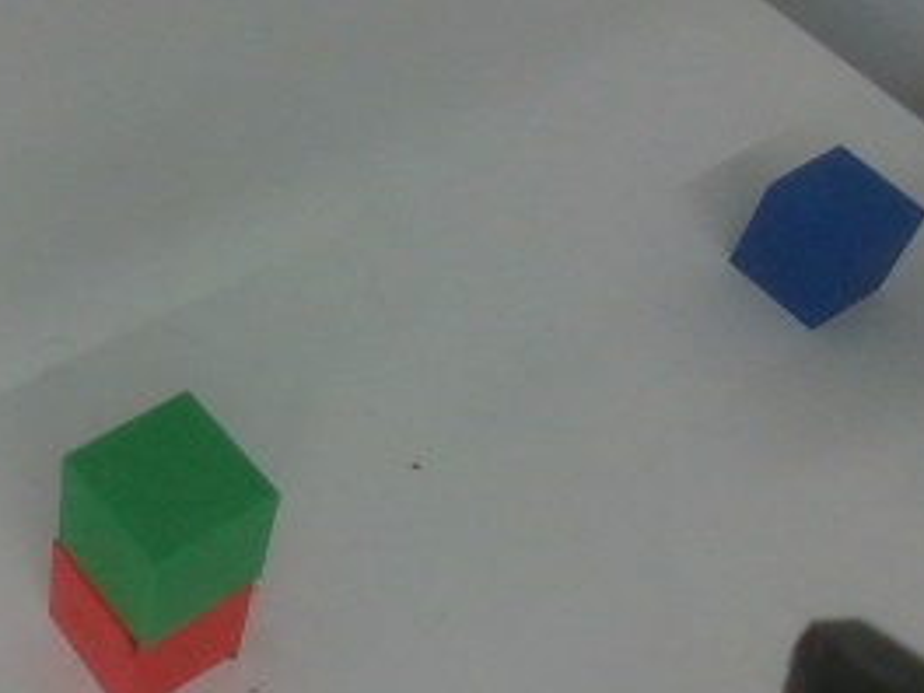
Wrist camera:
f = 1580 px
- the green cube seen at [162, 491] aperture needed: 66mm
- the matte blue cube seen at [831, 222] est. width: 65mm
